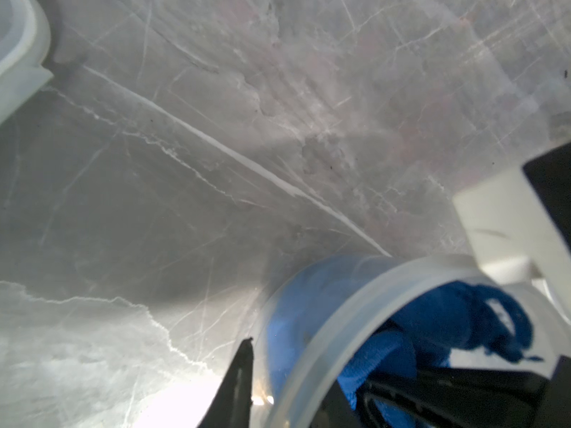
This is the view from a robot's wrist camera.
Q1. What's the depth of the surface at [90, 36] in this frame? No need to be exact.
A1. Its depth is about 11 cm.

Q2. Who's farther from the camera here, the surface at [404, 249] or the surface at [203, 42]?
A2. The surface at [404, 249], it's more distant.

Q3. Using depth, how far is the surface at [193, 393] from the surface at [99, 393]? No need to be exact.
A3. The distance is about 4 cm.

